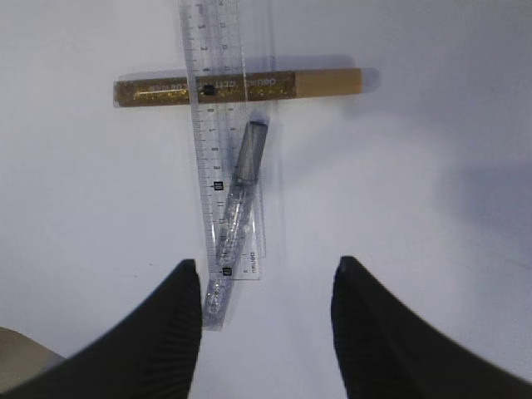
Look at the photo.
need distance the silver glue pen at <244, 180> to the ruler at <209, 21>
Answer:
8 cm.
